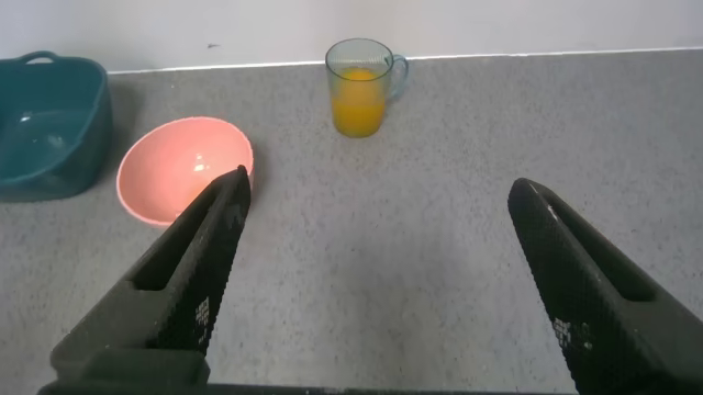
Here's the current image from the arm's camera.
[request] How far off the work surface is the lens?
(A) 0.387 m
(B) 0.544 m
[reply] A
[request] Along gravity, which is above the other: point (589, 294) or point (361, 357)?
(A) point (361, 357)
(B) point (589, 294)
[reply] B
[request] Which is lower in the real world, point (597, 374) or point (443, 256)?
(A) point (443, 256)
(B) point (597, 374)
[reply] A
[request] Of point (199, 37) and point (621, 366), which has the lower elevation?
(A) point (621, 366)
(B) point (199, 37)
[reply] B
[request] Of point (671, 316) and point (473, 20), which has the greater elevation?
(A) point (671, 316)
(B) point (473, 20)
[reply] A
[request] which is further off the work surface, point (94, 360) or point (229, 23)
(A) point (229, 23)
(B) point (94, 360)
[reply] B
